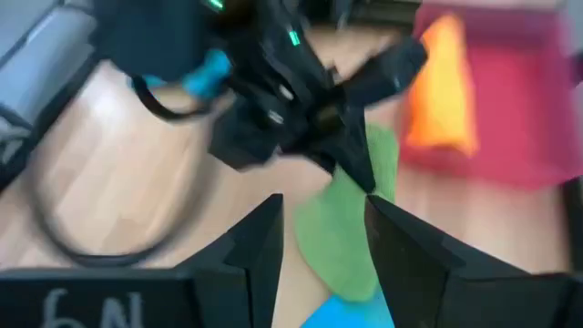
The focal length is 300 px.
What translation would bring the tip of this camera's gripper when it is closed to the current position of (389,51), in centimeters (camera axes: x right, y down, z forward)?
(4.5, -8.2, 5.6)

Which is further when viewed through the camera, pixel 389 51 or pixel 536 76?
pixel 536 76

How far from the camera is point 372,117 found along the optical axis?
419mm

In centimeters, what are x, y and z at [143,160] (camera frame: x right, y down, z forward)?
(-20.8, -0.5, 41.9)

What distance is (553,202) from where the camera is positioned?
345 millimetres

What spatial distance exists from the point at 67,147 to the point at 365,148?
1.475 ft

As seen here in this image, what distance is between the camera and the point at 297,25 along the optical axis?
0.187m

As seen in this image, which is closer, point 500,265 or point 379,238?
point 500,265

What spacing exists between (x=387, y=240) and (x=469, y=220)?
0.320 meters

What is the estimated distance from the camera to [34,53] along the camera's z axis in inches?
21.10

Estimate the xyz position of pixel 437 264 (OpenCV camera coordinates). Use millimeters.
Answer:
(31, 21, 61)

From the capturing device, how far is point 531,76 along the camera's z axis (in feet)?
1.379

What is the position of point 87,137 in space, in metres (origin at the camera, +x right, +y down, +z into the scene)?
(-0.308, -0.042, 0.446)

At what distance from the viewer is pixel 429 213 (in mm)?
352

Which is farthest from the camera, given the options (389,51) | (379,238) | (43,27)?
(43,27)

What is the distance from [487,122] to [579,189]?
0.406ft

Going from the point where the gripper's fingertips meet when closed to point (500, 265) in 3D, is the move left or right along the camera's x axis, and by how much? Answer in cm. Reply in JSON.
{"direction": "right", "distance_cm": 3.3}

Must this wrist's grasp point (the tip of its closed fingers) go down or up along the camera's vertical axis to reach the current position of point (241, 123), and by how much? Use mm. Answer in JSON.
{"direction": "up", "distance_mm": 43}

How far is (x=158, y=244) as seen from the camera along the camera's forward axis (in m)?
0.363

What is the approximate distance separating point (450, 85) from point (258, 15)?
29.8 cm

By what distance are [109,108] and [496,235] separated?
565mm

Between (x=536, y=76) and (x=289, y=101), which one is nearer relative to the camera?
(x=289, y=101)

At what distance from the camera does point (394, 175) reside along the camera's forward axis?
0.248m

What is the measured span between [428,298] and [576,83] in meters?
0.449

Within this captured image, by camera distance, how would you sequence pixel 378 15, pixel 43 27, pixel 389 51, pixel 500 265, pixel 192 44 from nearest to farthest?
pixel 500 265, pixel 192 44, pixel 389 51, pixel 378 15, pixel 43 27

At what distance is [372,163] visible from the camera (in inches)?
9.08

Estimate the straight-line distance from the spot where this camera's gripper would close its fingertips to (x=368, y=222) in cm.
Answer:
1.8
